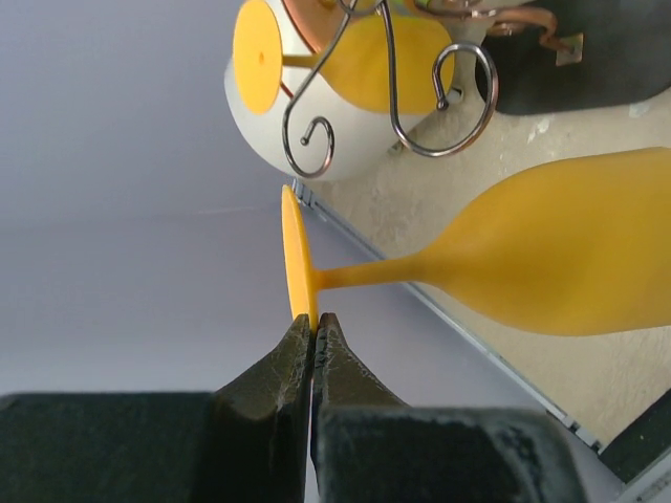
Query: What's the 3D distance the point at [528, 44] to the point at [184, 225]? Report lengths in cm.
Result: approx 59.8 cm
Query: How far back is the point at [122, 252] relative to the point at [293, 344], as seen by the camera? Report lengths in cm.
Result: Just about 52.3 cm.
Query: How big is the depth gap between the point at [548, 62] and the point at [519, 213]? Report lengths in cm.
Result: 28.5 cm.
